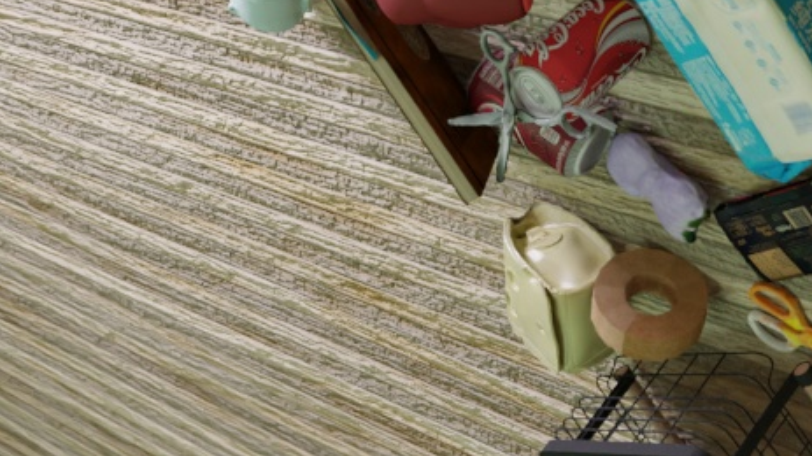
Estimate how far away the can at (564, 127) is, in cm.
128.7
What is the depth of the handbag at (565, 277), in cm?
140.1
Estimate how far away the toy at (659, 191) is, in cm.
126.9
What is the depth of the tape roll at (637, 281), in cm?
130.8
